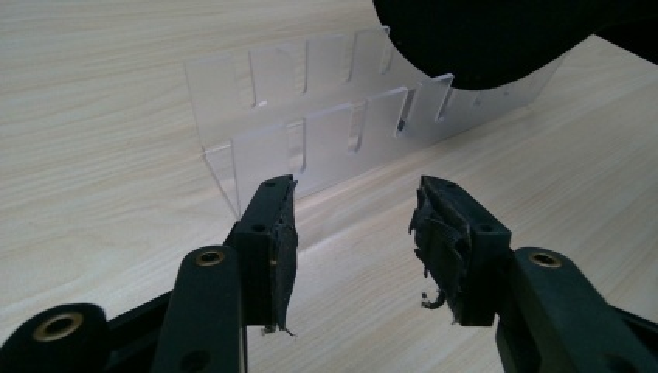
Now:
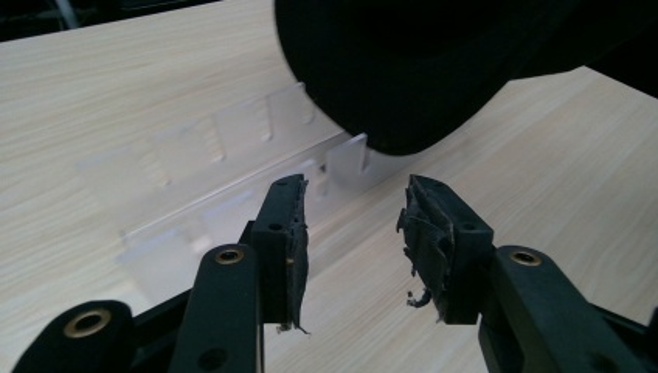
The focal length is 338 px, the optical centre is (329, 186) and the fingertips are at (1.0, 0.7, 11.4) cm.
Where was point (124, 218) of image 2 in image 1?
[207, 134]
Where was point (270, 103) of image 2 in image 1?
[357, 41]
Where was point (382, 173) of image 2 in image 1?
[453, 127]
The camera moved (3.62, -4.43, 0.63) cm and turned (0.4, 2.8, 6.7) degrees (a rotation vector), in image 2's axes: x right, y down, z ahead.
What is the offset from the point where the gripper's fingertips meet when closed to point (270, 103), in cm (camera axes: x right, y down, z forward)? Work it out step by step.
Match in image 1: (357, 41)
Lens distortion: small
With the camera's turn undone = (357, 41) rotated by (-0.4, -2.8, -6.7) degrees = (324, 43)
Parallax in y = 43 − 103 = -60 px
Pixels from centre = 43 − 186 = -143 px
Depth = (focal length × move down − pixels from centre × move ahead) ÷ parallax = (338 × (-4.43) − (-143) × 0.63) ÷ (-60) = (-1497.34 − (-90.09)) ÷ (-60) = -1407.25 ÷ (-60) = 23.5 cm
Right of the camera = (x − centre x) × depth ÷ focal length = (270 − 329) × 23.5 ÷ 338 = -4.1 cm
Down from the camera = (y − centre y) × depth ÷ focal length = (103 − 186) × 23.5 ÷ 338 = -5.8 cm
Offset = (right, down, depth) − fingertips = (-4.1, -5.8, 23.5) − (1.0, 0.7, 11.4) = (-5.1, -6.5, 12.1) cm
Between the fingers? no
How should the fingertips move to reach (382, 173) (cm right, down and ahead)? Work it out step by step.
Match in image 1: (453, 127)
Lens distortion: small
With the camera's turn undone = (453, 127) rotated by (-0.4, -2.8, -6.7) degrees = (427, 117)
Parallax in y = 117 − 173 = -56 px
Pixels from centre = 117 − 186 = -69 px
Depth = (focal length × move down − pixels from centre × move ahead) ÷ parallax = (338 × (-4.43) − (-69) × 0.63) ÷ (-56) = (-1497.34 − (-43.47)) ÷ (-56) = -1453.87 ÷ (-56) = 26.0 cm
Right of the camera = (x − centre x) × depth ÷ focal length = (382 − 329) × 26.0 ÷ 338 = 4.1 cm
Down from the camera = (y − centre y) × depth ÷ focal length = (173 − 186) × 26.0 ÷ 338 = -1.0 cm
Offset = (right, down, depth) − fingertips = (4.1, -1.0, 26.0) − (1.0, 0.7, 11.4) = (3.1, -1.7, 14.6) cm
Between the fingers? no
